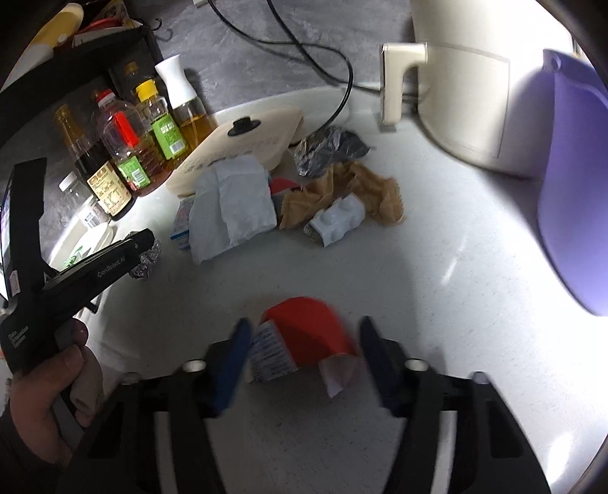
Q1. What depth would a depth sensor at the camera report for point (323, 85)? Report lengths in cm.
A1. 32.7

Q2. I need to know if point (127, 159) is closer than 20 cm to the camera. (Y/N)
A2. N.

Q3. For this image, determine the depth of point (111, 181). Report lengths in cm.
A3. 27.6

Q4. From the camera, how far is point (371, 86)? Report lengths in cm.
A4. 31.0

Q5. Range to point (274, 181)? Report lengths in cm.
A5. 19.0

